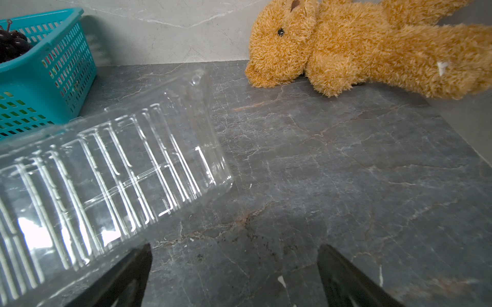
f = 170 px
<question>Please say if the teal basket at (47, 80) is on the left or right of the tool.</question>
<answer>left</answer>
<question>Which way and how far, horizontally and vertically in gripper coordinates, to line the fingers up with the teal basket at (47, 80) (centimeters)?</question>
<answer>It's 26.0 cm left and 6.7 cm up in the gripper's frame.</answer>
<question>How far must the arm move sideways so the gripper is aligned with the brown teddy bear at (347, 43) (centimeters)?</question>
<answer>I'd say 15.6 cm right.</answer>
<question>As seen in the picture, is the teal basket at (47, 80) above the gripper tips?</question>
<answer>Yep.</answer>
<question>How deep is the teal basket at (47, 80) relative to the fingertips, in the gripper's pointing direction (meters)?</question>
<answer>The teal basket at (47, 80): 0.186 m.</answer>
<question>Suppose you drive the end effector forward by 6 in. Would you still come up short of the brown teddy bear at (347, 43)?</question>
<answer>yep</answer>
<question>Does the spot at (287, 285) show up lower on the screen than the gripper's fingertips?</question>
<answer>Yep.</answer>
